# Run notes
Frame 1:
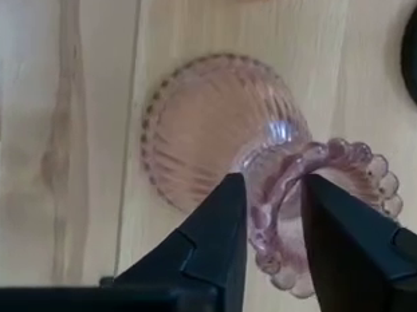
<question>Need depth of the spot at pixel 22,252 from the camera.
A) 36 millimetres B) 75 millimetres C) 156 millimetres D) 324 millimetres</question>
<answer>D) 324 millimetres</answer>
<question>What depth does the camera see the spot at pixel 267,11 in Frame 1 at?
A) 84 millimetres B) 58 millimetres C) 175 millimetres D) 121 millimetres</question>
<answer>C) 175 millimetres</answer>
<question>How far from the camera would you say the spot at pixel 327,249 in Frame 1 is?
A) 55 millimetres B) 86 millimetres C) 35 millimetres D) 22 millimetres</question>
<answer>B) 86 millimetres</answer>
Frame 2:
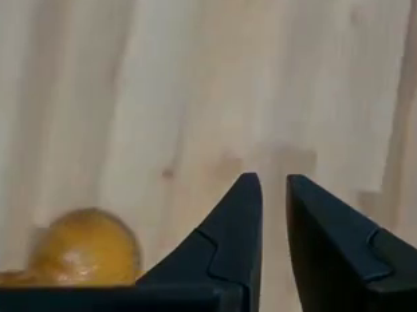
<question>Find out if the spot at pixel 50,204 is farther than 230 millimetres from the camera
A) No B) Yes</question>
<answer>B) Yes</answer>
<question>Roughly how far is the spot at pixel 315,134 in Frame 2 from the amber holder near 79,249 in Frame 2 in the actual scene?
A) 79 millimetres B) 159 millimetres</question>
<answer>B) 159 millimetres</answer>
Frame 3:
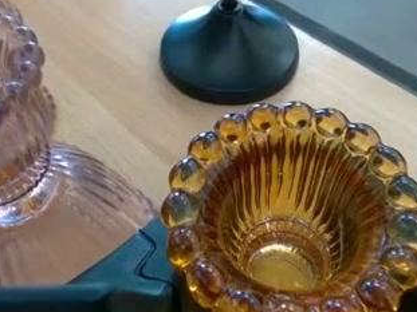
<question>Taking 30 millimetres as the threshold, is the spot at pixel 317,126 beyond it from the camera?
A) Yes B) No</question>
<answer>A) Yes</answer>
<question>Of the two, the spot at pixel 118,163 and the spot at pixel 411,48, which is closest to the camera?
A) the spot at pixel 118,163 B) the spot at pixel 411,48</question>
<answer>A) the spot at pixel 118,163</answer>
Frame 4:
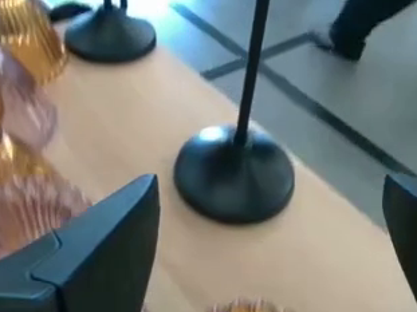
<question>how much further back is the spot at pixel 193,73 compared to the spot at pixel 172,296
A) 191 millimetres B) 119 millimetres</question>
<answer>B) 119 millimetres</answer>
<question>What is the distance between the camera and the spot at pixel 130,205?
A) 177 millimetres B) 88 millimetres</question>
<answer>B) 88 millimetres</answer>
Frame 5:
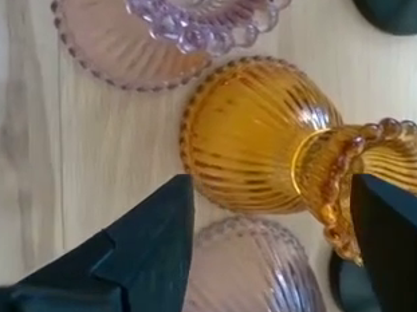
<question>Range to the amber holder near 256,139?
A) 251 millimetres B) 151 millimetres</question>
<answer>B) 151 millimetres</answer>
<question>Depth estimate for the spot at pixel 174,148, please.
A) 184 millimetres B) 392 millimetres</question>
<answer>A) 184 millimetres</answer>
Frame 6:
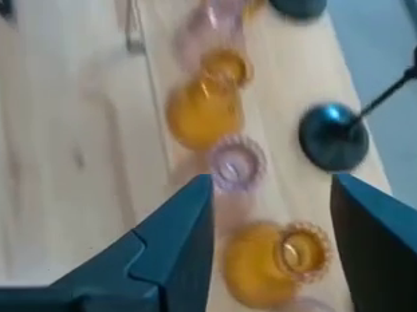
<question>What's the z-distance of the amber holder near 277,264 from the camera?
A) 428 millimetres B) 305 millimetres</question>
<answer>B) 305 millimetres</answer>
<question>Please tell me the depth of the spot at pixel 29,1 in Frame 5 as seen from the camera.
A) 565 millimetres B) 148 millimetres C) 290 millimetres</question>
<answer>C) 290 millimetres</answer>
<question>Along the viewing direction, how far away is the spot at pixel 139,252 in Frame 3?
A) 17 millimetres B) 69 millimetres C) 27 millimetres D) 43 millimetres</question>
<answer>B) 69 millimetres</answer>
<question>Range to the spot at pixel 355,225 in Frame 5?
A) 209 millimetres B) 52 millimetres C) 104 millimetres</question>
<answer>C) 104 millimetres</answer>
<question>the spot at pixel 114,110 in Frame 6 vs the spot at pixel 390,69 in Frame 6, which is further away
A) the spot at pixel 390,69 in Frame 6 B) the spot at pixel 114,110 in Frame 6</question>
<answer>A) the spot at pixel 390,69 in Frame 6</answer>
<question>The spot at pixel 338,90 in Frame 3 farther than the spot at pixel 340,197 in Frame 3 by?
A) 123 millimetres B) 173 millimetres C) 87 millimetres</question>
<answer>A) 123 millimetres</answer>
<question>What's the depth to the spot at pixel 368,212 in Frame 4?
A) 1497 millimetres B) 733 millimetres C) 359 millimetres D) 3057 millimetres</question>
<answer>A) 1497 millimetres</answer>
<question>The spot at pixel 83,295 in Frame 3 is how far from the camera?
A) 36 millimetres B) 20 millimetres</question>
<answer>A) 36 millimetres</answer>
